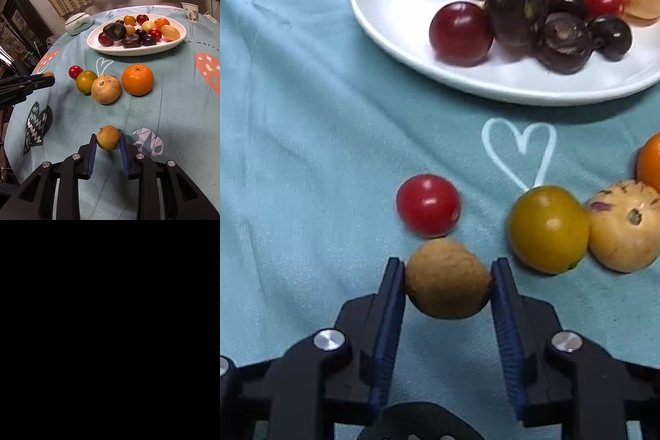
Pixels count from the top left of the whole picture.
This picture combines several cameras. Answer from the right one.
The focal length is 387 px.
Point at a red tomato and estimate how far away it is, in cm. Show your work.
Position in the image: (429, 205)
Edge pixels: (396, 206), (461, 206)
Span in the image = 461 - 396 = 65 px
Actual span: about 3.0 cm
Depth = focal length * actual span / span in the image = 387 * 3.0 / 65 = 17.9 cm
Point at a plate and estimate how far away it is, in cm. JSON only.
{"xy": [646, 80], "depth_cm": 19.4}
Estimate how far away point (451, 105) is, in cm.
22.4
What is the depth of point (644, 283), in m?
0.176
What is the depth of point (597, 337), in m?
0.165
